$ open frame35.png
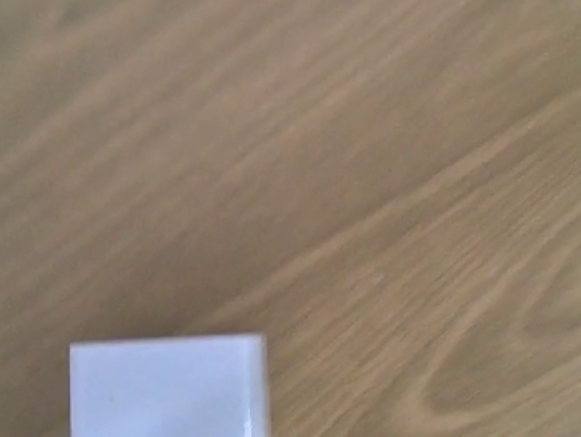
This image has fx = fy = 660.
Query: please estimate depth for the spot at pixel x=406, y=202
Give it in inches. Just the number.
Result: 7.6
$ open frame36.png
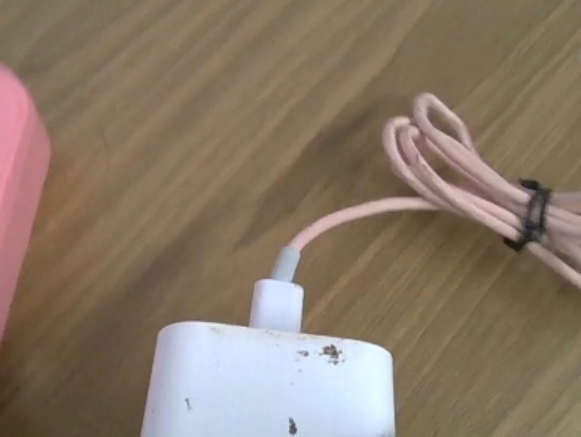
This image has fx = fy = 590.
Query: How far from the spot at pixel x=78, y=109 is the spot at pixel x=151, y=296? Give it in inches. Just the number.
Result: 2.6
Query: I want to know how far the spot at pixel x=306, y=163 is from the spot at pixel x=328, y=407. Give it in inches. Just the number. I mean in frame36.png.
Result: 3.9
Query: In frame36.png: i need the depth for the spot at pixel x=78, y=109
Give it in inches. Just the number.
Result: 7.1
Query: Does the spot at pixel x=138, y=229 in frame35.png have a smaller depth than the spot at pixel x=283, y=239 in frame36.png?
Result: nope
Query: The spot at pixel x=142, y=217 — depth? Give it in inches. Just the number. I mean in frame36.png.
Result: 6.6
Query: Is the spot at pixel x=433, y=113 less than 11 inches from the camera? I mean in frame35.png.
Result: yep
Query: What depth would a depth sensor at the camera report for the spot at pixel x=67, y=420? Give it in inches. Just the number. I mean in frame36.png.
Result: 5.8
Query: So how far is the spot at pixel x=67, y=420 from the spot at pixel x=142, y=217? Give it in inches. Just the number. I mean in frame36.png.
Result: 2.3
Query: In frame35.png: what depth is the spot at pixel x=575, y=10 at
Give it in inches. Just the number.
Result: 8.0
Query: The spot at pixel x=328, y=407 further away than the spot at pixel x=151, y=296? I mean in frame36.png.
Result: nope
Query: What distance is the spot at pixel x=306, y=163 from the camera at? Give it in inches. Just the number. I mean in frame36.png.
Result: 7.0
